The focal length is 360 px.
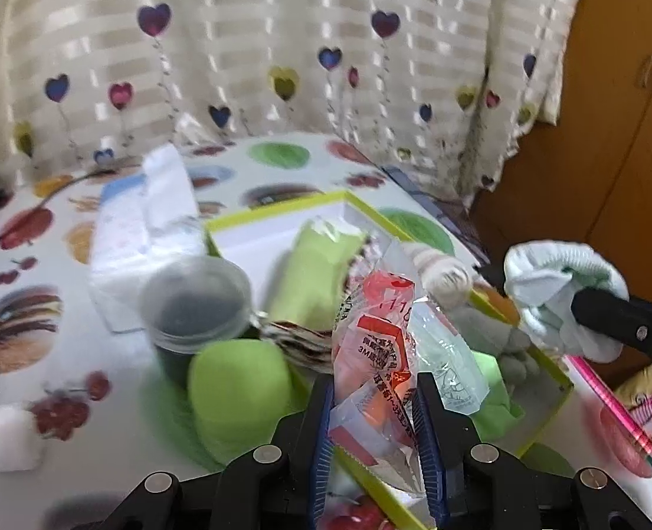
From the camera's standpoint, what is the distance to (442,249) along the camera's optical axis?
0.366 m

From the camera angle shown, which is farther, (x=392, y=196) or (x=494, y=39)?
(x=494, y=39)

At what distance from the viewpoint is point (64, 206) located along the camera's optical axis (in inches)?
14.66

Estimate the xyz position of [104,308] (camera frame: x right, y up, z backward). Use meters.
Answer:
(-0.157, -0.027, -0.220)

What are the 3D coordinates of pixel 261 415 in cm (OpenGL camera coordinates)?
(-3.0, -6.5, -14.9)

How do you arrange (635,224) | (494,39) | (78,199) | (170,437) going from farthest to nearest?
(494,39)
(635,224)
(78,199)
(170,437)

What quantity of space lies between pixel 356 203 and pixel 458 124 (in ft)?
2.237

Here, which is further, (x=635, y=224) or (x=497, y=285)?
(x=635, y=224)

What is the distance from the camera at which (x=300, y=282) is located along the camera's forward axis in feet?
0.674

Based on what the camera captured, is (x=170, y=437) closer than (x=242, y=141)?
Yes

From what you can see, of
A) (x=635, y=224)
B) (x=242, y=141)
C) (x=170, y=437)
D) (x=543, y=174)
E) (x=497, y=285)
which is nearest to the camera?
(x=170, y=437)

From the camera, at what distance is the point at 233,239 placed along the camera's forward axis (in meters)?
0.324

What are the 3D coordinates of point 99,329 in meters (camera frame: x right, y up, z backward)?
(-0.179, -0.046, -0.241)

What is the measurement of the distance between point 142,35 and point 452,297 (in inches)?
25.45

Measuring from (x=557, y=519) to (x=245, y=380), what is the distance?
0.138 metres

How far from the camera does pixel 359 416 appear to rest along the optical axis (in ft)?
0.312

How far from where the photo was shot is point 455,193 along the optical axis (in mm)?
1021

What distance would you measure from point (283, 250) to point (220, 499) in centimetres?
28.0

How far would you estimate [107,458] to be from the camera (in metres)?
0.168

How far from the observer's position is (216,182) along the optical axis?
1.423 feet

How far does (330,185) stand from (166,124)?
38.7 cm

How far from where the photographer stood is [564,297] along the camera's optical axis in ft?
0.465

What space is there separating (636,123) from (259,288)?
893 millimetres
